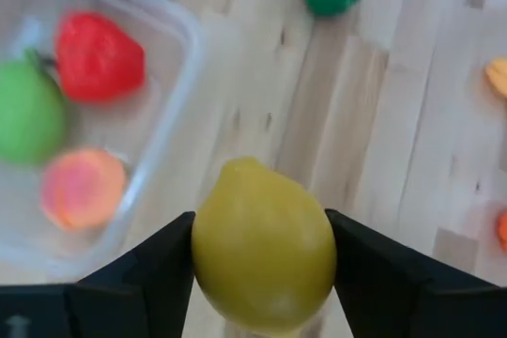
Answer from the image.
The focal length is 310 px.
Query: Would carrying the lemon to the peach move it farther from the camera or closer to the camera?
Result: Farther.
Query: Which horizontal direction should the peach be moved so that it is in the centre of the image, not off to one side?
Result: Right.
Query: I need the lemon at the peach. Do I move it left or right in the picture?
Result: Left.
